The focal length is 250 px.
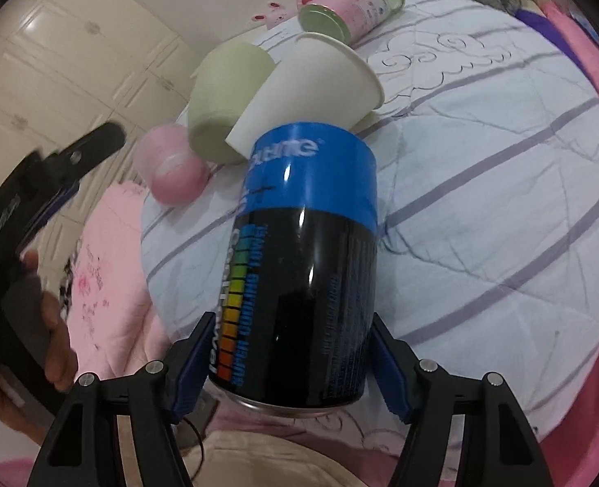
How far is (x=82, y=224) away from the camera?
1.25m

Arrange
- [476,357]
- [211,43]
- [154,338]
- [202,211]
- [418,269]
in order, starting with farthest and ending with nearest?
[211,43] > [154,338] > [202,211] > [418,269] > [476,357]

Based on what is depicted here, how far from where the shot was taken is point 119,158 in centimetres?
135.9

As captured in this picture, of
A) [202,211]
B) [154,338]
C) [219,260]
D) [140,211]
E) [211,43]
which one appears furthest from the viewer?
[211,43]

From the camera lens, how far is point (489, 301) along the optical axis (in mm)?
87

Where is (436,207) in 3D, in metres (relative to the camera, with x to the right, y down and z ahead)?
(0.070, -0.019, 0.115)

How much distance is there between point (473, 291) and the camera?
0.09 meters

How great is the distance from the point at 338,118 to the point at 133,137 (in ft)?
6.10

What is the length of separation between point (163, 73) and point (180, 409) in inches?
82.38

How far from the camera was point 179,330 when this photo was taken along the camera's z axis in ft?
0.56

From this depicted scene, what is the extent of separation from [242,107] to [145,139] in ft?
0.38

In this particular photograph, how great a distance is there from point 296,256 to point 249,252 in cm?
1.7

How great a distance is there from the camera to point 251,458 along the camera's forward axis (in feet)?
0.83

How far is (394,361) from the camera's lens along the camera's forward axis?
0.251 ft

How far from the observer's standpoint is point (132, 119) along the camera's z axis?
4.375 ft

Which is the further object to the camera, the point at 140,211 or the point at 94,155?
the point at 140,211

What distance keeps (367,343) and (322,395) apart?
0.093 ft

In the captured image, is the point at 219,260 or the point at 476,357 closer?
the point at 476,357

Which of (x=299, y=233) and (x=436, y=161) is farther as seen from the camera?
(x=436, y=161)

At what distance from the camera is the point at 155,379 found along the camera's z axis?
0.201ft

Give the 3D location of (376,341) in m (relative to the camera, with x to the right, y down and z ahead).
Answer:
(0.030, 0.038, 0.090)

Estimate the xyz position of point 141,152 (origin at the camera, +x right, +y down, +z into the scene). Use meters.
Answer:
(-0.152, -0.090, 0.198)

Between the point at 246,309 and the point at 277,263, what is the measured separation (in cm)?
1.9
